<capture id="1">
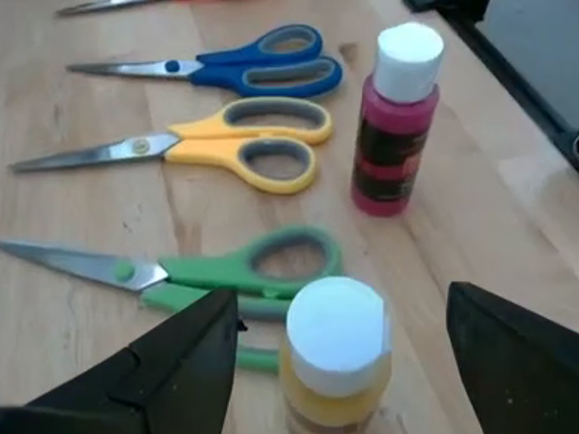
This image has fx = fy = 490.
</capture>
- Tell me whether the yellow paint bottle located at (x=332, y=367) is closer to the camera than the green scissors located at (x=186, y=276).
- yep
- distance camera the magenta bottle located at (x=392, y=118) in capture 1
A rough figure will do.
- ~21 centimetres
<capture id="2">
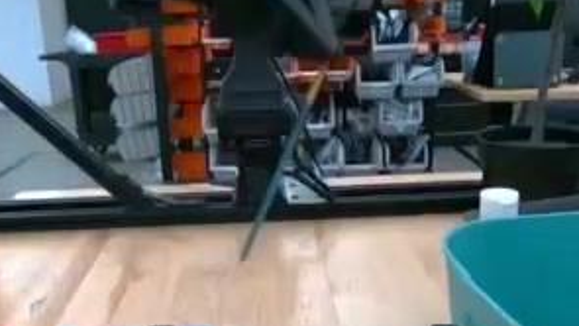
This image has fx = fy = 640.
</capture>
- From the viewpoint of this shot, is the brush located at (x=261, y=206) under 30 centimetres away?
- nope
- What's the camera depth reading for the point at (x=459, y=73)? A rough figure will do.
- ~253 centimetres
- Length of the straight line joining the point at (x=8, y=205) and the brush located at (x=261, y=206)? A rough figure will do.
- ~32 centimetres
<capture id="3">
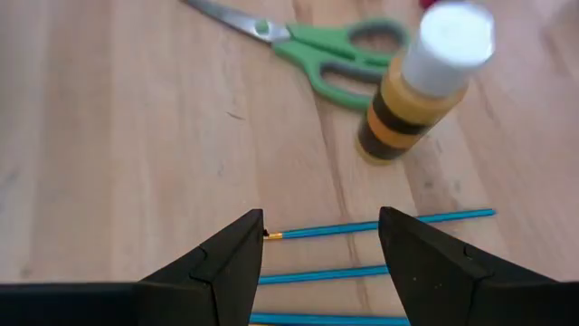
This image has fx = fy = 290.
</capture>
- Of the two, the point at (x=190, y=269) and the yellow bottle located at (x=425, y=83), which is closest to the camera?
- the point at (x=190, y=269)
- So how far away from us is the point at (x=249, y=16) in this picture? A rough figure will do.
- ~22 centimetres
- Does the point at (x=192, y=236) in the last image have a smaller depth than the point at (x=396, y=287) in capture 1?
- yep
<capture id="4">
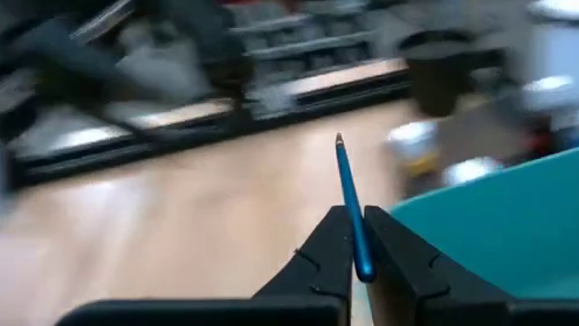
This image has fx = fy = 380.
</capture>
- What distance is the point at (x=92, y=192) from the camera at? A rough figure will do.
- ~55 centimetres
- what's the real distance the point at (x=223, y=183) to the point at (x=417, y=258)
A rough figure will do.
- ~44 centimetres
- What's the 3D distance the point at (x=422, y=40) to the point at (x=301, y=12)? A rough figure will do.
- ~166 centimetres
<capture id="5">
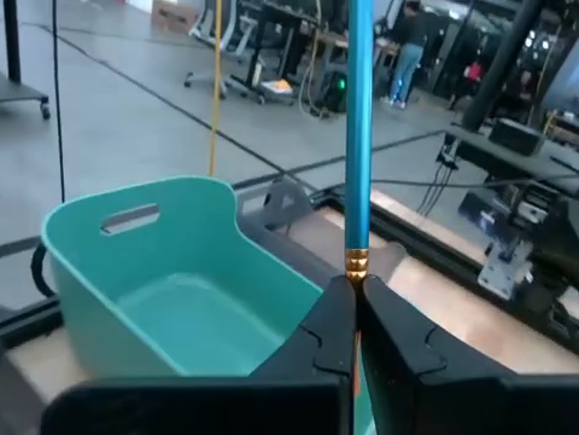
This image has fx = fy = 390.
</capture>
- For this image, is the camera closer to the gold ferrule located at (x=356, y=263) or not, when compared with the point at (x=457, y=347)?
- nope
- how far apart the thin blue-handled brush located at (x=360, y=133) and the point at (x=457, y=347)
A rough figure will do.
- ~6 centimetres
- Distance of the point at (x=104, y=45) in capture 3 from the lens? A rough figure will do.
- ~22 centimetres
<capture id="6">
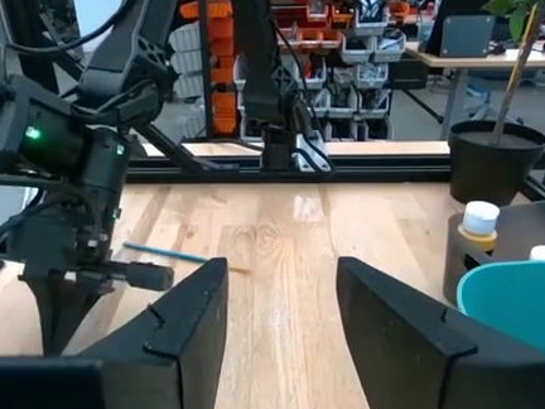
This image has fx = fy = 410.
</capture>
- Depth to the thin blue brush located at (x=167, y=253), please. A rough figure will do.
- ~49 centimetres
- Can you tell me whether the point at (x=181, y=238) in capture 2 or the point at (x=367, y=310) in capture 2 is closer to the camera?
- the point at (x=367, y=310) in capture 2
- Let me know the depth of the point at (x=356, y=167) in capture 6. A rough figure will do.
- ~67 centimetres
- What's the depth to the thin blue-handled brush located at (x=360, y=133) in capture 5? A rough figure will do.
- ~10 centimetres
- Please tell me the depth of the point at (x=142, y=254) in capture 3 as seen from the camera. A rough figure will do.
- ~17 centimetres
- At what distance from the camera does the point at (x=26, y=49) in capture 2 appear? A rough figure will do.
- ~493 centimetres
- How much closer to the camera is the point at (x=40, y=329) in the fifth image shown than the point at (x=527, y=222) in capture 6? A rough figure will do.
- 10 centimetres
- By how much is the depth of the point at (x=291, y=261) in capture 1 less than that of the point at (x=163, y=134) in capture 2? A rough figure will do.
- 248 centimetres
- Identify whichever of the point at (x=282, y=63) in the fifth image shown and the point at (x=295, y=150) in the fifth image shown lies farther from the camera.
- the point at (x=282, y=63) in the fifth image shown
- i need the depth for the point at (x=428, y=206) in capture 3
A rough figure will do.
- ~18 centimetres
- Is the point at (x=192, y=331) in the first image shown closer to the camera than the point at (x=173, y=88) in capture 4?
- yep
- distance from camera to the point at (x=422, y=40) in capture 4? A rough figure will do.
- ~53 centimetres
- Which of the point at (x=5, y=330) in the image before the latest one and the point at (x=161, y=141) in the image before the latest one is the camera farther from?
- the point at (x=161, y=141) in the image before the latest one
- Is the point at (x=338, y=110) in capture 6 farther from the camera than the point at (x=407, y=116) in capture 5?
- nope
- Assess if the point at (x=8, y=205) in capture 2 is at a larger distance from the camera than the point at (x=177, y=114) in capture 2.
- nope
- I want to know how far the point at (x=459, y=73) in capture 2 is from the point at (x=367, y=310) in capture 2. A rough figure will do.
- ~215 centimetres
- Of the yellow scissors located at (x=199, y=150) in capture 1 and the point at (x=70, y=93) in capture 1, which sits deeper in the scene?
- the point at (x=70, y=93) in capture 1
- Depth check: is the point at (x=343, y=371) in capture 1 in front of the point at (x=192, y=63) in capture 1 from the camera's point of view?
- yep
